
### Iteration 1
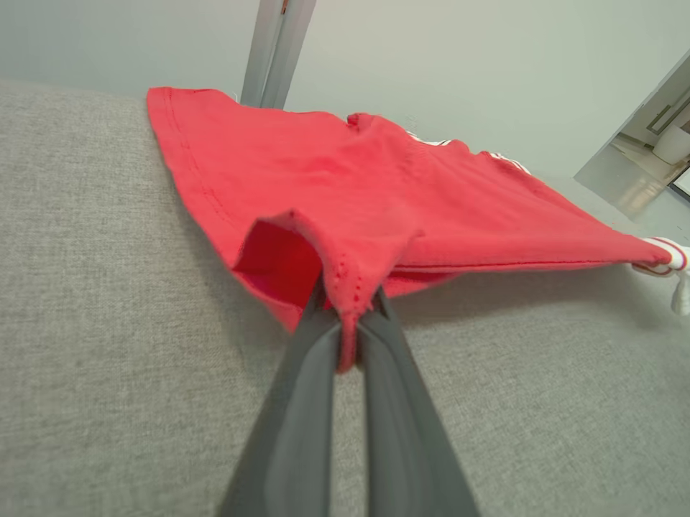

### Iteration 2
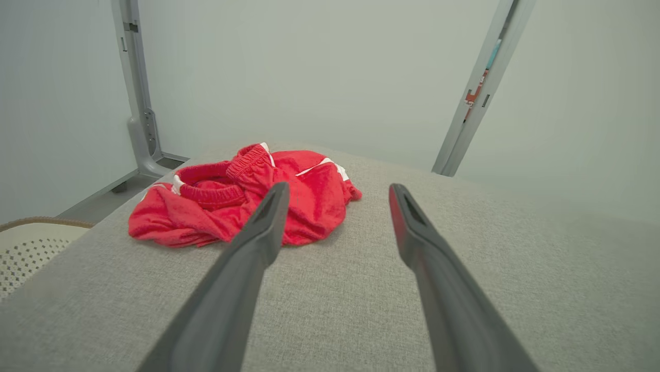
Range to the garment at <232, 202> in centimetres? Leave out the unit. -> 27.3
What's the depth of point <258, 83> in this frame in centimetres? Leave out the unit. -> 75.6
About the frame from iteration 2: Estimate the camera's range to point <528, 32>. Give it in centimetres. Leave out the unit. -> 59.2
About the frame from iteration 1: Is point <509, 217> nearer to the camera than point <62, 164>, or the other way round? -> point <62, 164>
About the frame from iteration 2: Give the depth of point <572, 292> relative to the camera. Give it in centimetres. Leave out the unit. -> 26.4
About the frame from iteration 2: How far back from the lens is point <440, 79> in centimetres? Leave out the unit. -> 67.1
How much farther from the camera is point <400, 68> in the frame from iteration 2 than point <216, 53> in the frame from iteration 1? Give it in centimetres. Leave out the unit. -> 18.2
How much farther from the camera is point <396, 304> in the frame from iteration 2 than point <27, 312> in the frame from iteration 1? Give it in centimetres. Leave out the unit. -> 11.1
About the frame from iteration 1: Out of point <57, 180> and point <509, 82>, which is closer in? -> point <57, 180>
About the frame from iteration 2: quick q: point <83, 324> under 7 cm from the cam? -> No.
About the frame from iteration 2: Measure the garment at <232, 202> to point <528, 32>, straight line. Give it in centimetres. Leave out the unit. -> 77.4
